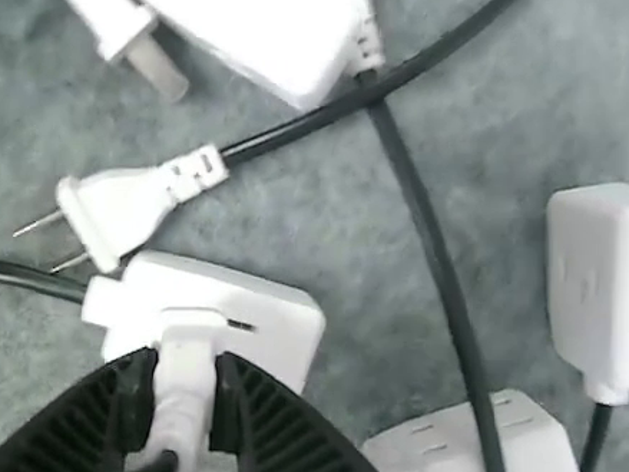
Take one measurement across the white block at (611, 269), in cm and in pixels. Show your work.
Physical size ≈ 5.8 cm
Edge pixels: (611, 184), (611, 405)
Size in the image = 405 − 184 = 221 px
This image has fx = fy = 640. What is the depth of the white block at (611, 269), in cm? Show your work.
Distance from the camera = focal length × physical size / size in the image = 640 × 5.8 / 221 = 16.8 cm
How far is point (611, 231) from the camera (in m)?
0.15
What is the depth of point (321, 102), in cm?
16.4
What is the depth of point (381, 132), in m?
0.16
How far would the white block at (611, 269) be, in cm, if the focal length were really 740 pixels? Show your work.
Distance from the camera = focal length × physical size / size in the image = 740 × 5.8 / 221 = 19.4 cm
